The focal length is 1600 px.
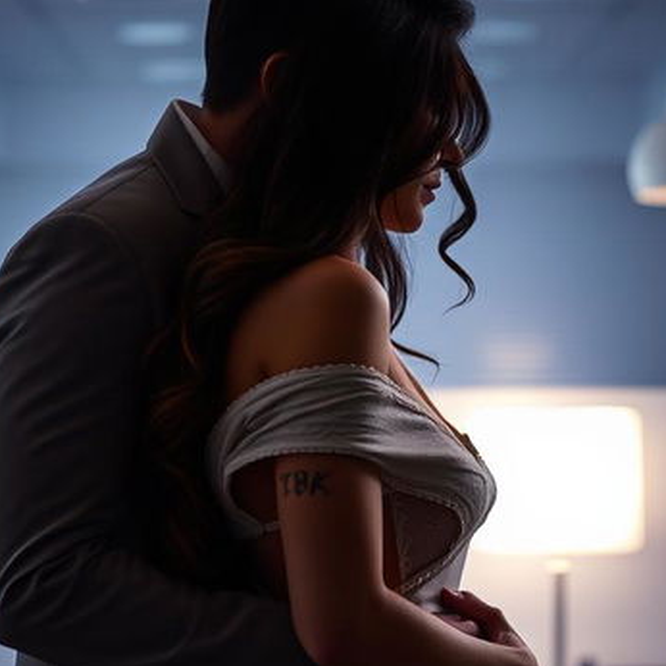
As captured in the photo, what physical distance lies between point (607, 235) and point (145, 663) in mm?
2821

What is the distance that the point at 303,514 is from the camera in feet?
3.53

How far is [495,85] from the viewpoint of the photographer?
12.8ft

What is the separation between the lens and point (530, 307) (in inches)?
148

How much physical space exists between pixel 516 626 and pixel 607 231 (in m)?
0.96

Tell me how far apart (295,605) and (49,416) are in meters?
0.21

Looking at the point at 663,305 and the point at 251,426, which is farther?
the point at 663,305

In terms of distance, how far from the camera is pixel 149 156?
1.23m

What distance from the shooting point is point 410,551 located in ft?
3.87

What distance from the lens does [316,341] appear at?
1.11m

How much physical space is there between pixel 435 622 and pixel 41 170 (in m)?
2.82

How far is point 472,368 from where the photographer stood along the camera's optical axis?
371 centimetres

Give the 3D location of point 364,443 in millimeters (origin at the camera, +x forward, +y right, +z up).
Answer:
(1088, 22, -75)

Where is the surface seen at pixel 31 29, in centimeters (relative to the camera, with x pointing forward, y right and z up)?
(388, -73, 73)

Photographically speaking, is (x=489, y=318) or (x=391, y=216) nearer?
(x=391, y=216)

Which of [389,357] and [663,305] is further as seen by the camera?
[663,305]

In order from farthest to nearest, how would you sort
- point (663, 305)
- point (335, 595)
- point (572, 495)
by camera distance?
1. point (663, 305)
2. point (572, 495)
3. point (335, 595)

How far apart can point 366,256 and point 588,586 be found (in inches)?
90.7

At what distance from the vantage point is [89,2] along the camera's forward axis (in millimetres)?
3996

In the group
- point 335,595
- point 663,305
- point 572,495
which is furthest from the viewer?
point 663,305

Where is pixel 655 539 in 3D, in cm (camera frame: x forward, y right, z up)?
(360, 72, -46)

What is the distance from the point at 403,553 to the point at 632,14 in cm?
296

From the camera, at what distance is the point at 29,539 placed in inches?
43.6
